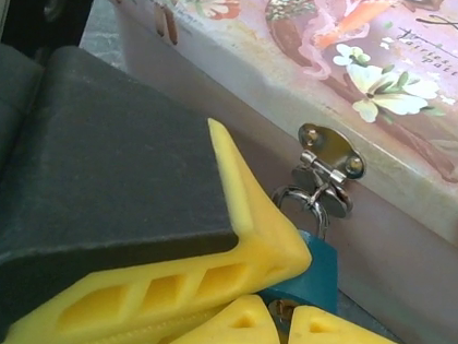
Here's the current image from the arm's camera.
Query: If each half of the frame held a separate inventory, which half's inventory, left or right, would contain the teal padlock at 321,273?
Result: right
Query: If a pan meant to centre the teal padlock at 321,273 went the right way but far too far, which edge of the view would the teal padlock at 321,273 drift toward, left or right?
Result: left
